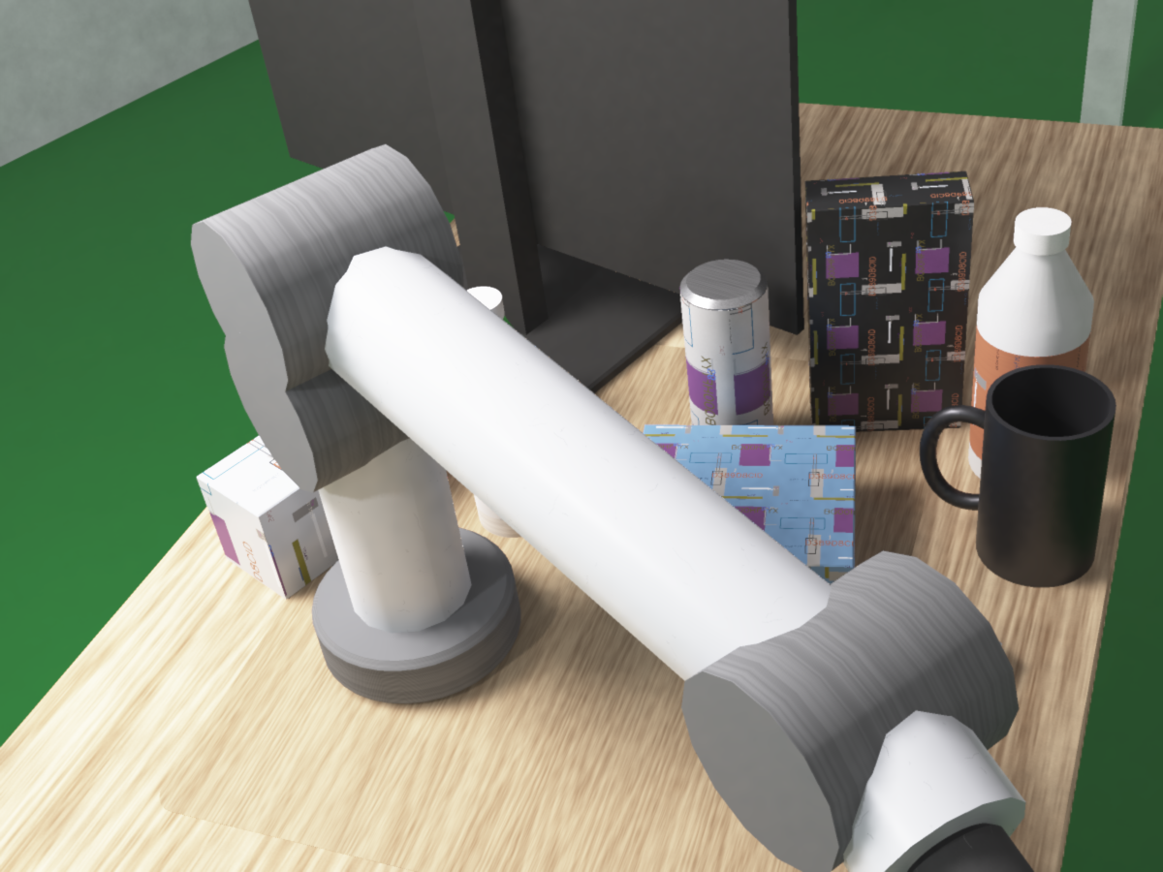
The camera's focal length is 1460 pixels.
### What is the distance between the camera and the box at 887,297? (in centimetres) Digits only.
89.9

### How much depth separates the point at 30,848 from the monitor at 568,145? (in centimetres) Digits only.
20.1

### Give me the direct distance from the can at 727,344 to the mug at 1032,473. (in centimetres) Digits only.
19.6

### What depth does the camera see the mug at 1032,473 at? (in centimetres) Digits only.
79.1

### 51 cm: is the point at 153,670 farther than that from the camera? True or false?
true

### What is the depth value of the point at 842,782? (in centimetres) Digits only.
53.4

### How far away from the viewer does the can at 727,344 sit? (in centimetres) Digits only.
88.3

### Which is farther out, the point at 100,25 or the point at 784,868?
point at 100,25

